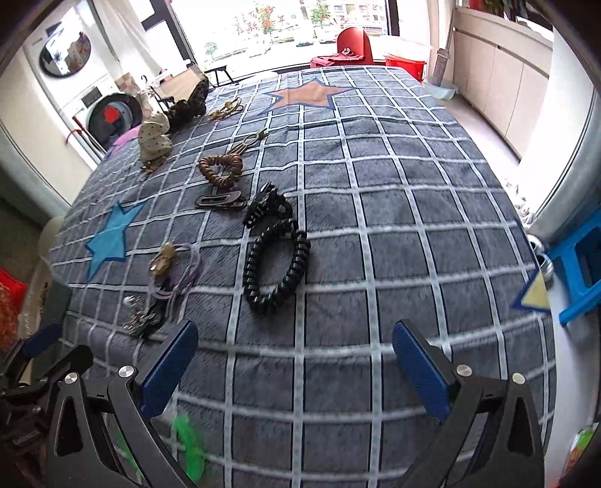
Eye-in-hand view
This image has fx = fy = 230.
### Depth to the spot at pixel (414, 235), please. I need it in cm. Just the number.
14.4

### What's farther from the viewpoint: the spot at pixel (354, 319) or the spot at pixel (211, 242)?
spot at pixel (211, 242)

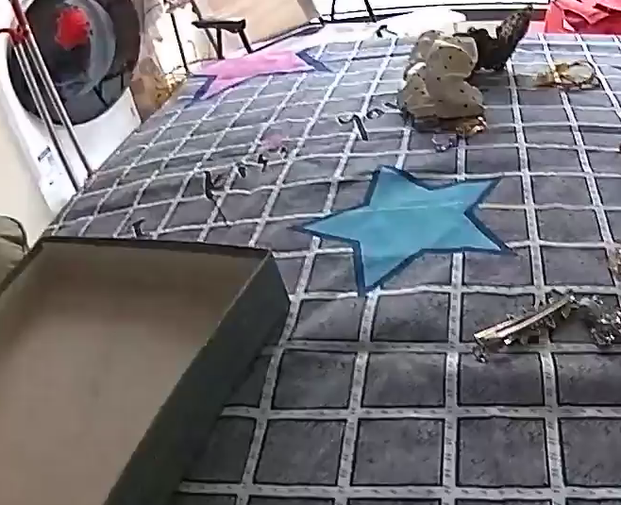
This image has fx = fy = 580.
### Depth to the spot at pixel (507, 421), please. I need it in cm. Just the number.
22.4

### What's farther from the viewpoint: the spot at pixel (578, 10) or the spot at pixel (295, 328)?
spot at pixel (578, 10)

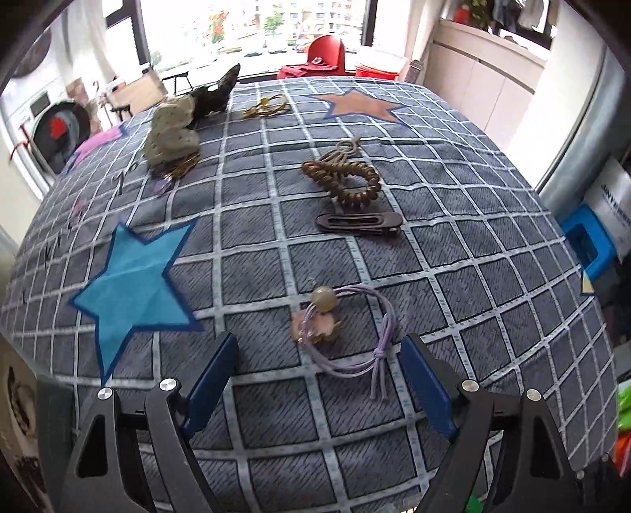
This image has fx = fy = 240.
### Depth to the spot at pixel (361, 379), please. I need it in cm. Just the number.
11.2

### What's farther from the viewpoint: the spot at pixel (518, 268) or the spot at pixel (208, 377)?
spot at pixel (518, 268)

